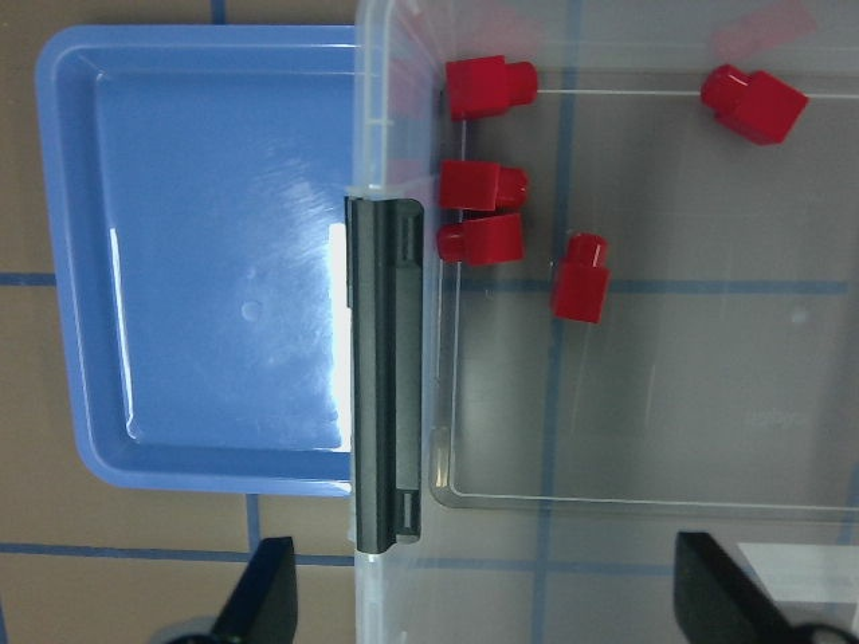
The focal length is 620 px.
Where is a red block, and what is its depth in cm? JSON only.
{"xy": [759, 106], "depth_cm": 38.3}
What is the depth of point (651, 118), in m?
0.42
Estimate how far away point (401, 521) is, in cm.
31.5
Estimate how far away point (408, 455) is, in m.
0.31
